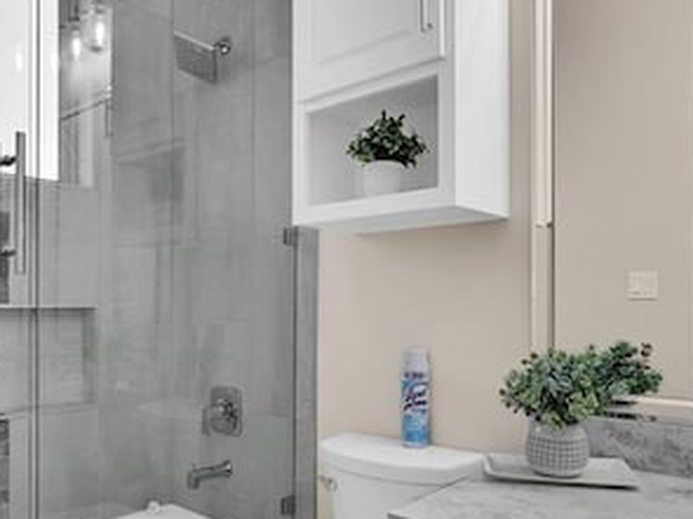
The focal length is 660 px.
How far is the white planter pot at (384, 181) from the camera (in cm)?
156.1
